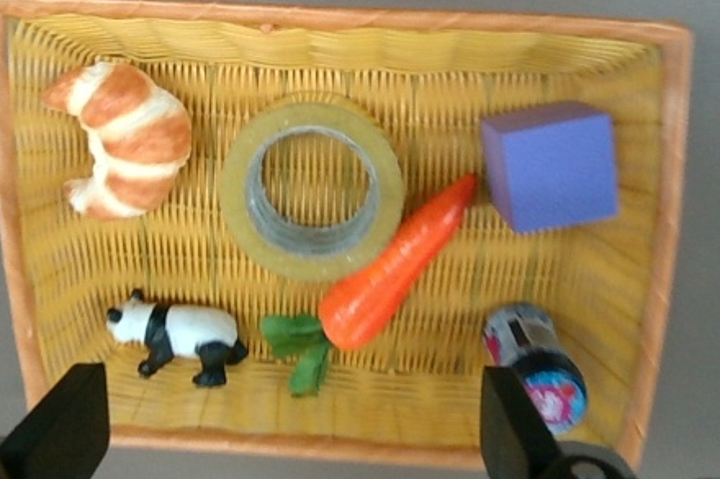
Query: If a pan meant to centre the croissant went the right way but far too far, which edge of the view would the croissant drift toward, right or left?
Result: Right
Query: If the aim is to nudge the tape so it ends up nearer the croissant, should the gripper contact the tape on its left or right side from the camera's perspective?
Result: Right
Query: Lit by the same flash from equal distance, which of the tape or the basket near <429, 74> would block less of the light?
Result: The tape
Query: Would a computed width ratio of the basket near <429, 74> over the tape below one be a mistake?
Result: Yes
